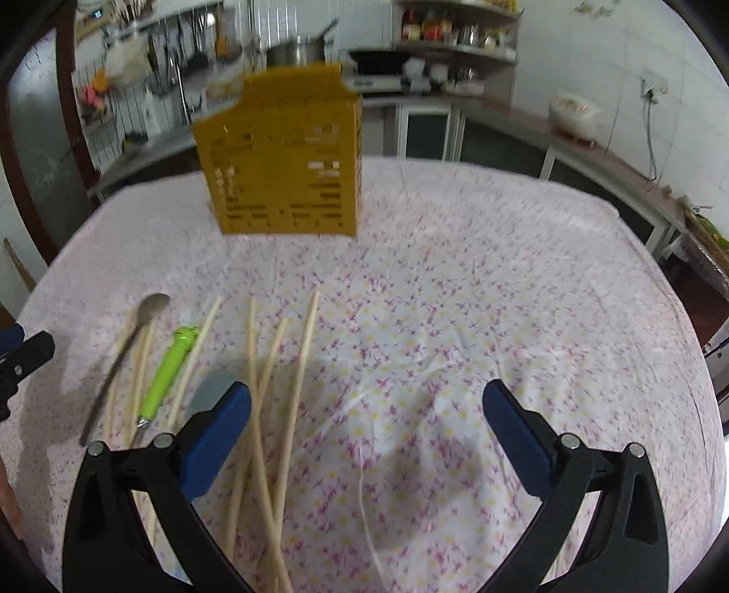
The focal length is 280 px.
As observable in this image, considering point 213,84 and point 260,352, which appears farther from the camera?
point 213,84

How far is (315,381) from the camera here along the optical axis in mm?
170

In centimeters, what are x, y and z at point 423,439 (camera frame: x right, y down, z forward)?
(3.3, 8.0, 14.5)

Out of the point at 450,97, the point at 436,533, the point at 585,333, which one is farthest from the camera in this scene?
the point at 450,97

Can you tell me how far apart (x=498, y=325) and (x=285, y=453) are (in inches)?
6.81

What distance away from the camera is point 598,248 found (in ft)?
0.90

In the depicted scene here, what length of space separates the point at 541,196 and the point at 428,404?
1.206 feet

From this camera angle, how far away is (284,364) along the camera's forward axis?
0.18 meters

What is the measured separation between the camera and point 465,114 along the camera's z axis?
3.324 feet

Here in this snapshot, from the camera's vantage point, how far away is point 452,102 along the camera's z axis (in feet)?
3.37

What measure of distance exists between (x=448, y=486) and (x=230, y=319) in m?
0.19

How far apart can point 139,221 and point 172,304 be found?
23.0 cm

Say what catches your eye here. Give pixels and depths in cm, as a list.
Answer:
- green fork [169, 369]: 16.0 cm

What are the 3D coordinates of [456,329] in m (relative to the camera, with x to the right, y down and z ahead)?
(0.066, 0.022, 0.196)

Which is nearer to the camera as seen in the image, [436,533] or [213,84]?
[436,533]

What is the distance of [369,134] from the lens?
1054mm

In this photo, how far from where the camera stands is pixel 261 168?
0.724 feet

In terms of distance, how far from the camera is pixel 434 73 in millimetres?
1273
